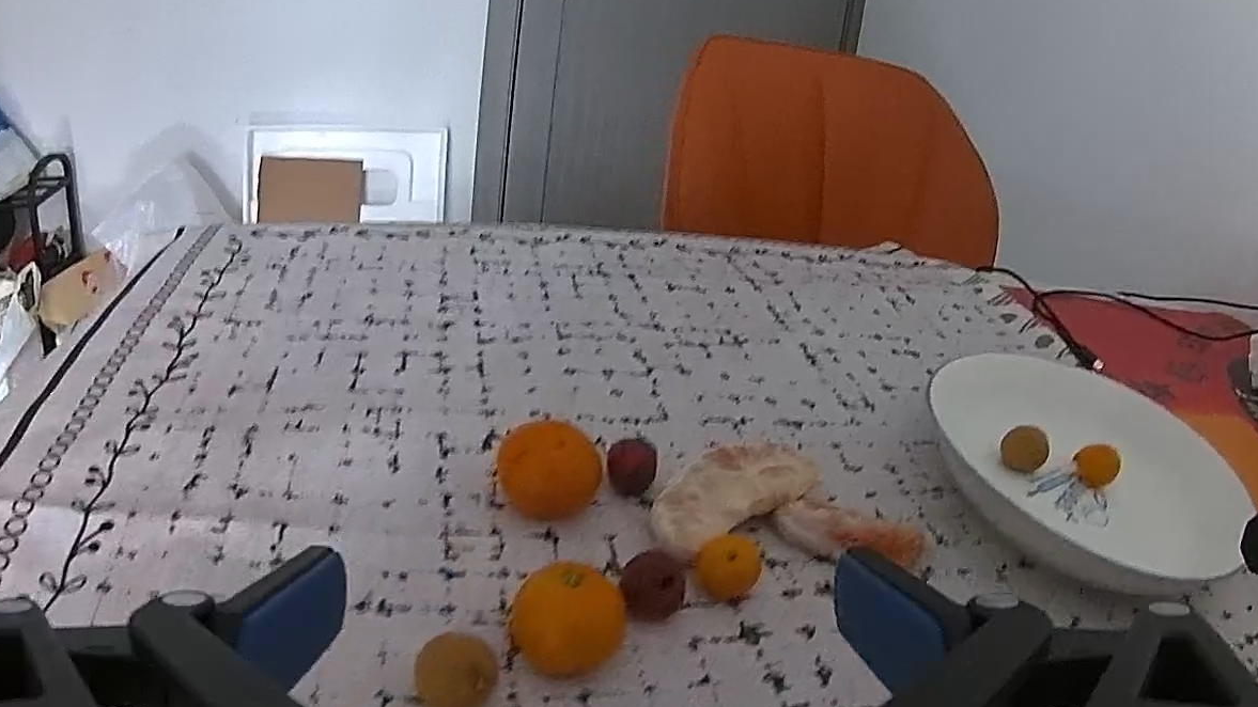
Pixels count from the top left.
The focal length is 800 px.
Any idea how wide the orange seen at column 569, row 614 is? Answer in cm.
My estimate is 3.7 centimetres.

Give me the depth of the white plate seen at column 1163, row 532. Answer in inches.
That's 13.6 inches.

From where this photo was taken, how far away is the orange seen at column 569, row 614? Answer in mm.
247 millimetres or so.

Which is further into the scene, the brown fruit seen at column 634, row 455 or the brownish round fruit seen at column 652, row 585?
The brown fruit is the farther one.

